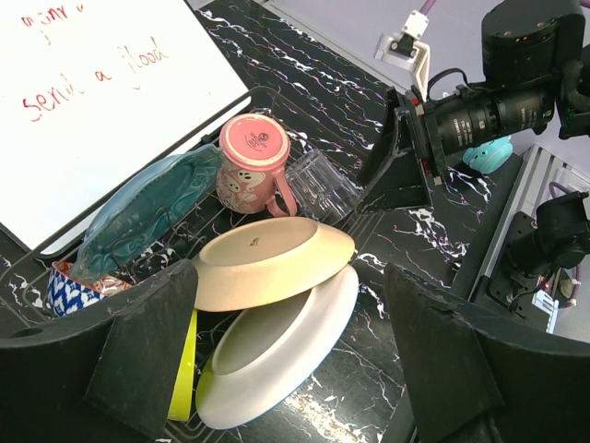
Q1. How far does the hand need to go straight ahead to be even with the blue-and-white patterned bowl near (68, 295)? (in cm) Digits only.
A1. 8.0

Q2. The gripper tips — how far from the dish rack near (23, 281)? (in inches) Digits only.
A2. 17.3

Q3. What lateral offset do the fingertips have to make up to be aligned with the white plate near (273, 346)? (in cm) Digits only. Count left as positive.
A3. +1.7

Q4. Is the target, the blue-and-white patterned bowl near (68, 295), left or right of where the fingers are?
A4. left

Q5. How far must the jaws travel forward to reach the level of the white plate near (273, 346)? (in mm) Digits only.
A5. 33

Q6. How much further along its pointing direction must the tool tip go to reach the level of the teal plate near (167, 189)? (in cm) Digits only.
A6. 21.1

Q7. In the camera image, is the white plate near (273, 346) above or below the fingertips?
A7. below

